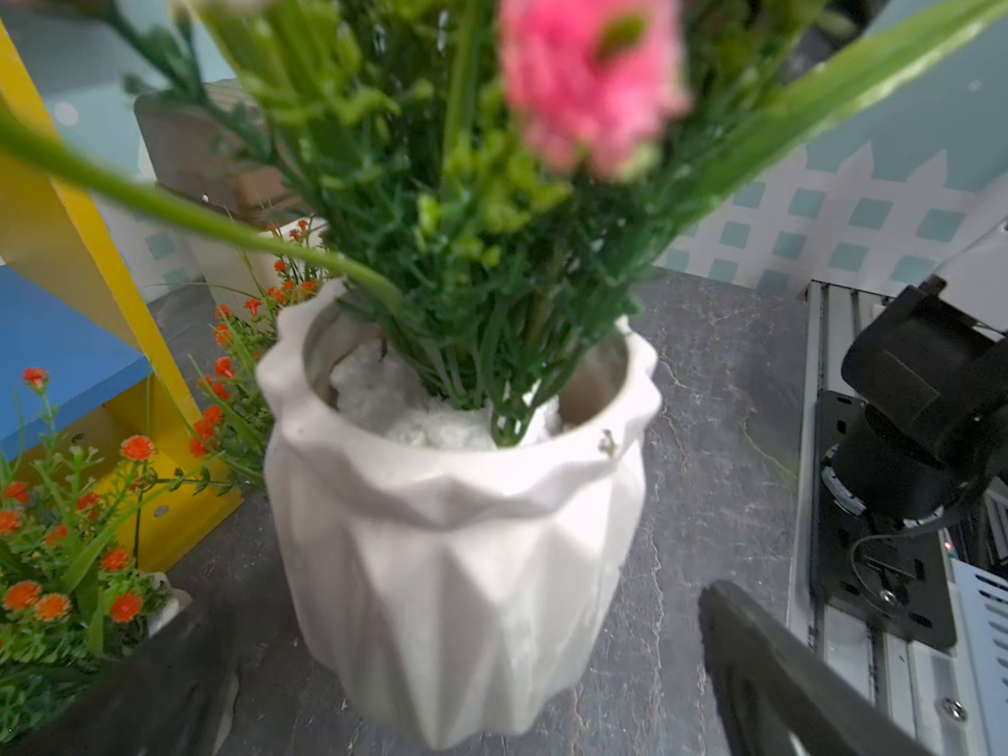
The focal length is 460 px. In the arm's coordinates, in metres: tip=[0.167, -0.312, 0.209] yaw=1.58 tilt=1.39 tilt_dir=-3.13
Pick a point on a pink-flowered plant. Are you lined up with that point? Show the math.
Pink-flowered plant: at (456, 563)
Going straight down, the gripper lands at: (465, 615)
Error right in the image ≈ 0.000 m
Error up in the image ≈ -0.006 m (measured parallel to the ground, though from here the point appears above the landing spot)
Image right, in the arm's axes = (cos(yaw), sin(yaw)) = (cos(1.58), sin(1.58)) = (-0.009, 1.000)
Image up, in the arm's axes = (-sin(yaw), cos(yaw)) = (-1.000, -0.009)
Move = error right × image right + error up × image up = 0.000 × (-0.009, 1.000) + (-0.006) × (-1.000, -0.009) = (0.006, 0.000) m
Target = tip + move = (0.167, -0.312) + (0.006, 0.000) = (0.173, -0.312) m
Distance to move = √(0.006² + 0.000²) = 0.006 m
Lined up (within 0.02 m)? 0.006 < 0.02, so yes
